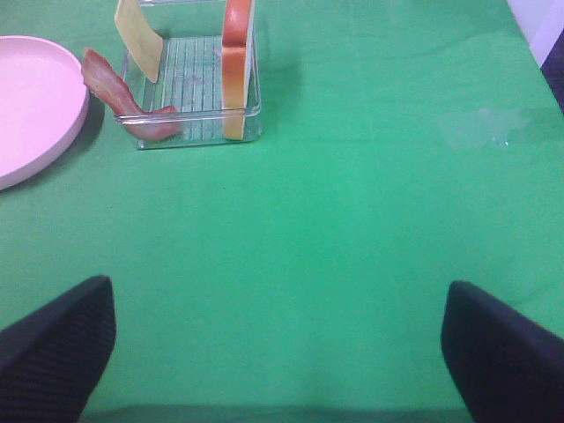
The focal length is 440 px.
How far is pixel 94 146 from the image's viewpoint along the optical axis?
0.431 m

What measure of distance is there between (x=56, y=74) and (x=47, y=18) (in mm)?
115

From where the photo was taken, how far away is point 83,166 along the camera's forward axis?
16.44 inches

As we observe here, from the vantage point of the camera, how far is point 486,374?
0.101 metres

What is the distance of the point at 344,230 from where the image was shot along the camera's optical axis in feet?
1.245

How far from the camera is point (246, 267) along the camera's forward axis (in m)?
0.361

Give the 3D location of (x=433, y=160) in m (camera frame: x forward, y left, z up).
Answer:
(0.420, -0.143, 0.033)

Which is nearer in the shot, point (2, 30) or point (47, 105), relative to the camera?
point (47, 105)

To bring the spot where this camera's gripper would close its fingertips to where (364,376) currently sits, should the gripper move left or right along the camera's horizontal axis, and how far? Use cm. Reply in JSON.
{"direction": "right", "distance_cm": 5.8}

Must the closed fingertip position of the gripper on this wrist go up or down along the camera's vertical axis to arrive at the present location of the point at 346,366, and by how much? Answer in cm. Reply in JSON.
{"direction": "down", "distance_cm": 9.2}

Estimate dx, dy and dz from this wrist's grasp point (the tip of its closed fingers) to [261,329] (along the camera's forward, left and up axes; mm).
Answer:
(214, 16, -70)

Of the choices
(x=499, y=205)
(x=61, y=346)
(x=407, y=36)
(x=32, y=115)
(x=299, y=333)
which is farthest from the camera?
(x=407, y=36)

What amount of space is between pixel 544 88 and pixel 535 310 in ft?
0.838

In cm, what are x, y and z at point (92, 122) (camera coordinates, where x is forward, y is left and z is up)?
(44.8, 19.1, 7.4)

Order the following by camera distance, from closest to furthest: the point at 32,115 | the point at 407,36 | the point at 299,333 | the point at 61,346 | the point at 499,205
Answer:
the point at 61,346
the point at 299,333
the point at 499,205
the point at 32,115
the point at 407,36

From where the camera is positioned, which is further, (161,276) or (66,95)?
(66,95)

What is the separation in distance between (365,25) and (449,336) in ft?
1.579

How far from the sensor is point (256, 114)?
40.2 centimetres

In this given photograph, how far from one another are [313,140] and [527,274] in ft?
0.713

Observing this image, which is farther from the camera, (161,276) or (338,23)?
(338,23)

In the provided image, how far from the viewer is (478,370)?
10.4cm

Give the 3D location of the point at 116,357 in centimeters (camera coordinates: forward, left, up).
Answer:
(32.4, 12.1, -11.8)

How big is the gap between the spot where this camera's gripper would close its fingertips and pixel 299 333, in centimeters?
22.4

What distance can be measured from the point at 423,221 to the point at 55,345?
0.339 meters

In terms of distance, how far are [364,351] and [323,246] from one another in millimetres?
89

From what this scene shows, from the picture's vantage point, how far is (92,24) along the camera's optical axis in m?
0.531

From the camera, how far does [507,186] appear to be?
15.90 inches
